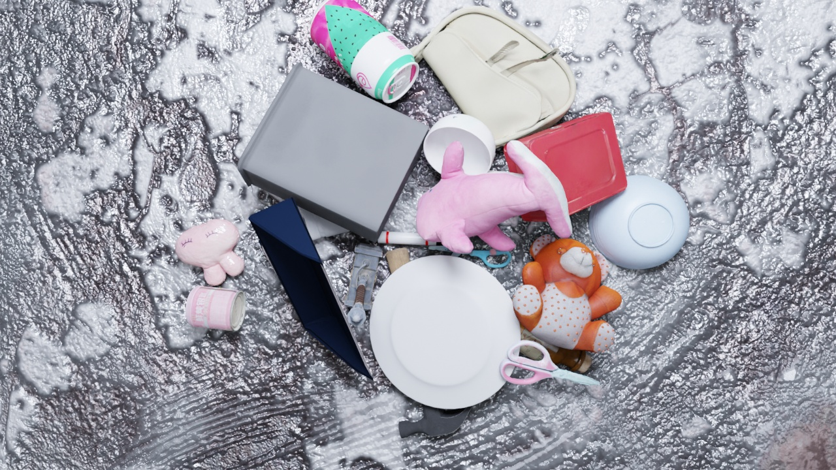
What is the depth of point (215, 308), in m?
0.938
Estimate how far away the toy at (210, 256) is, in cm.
97.6
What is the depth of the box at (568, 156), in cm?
87.9
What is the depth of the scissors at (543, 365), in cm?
90.5
